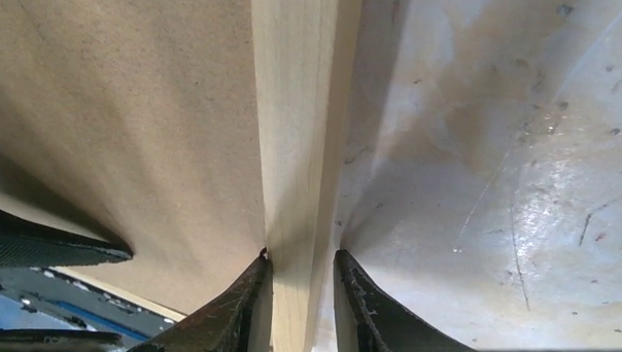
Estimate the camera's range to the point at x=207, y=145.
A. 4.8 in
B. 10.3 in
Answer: A.
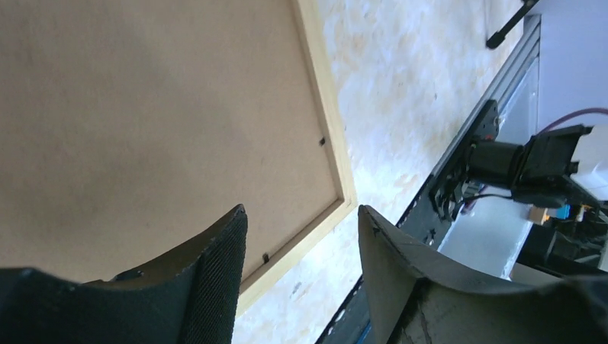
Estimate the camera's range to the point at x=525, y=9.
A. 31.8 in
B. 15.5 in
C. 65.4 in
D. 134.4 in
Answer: B.
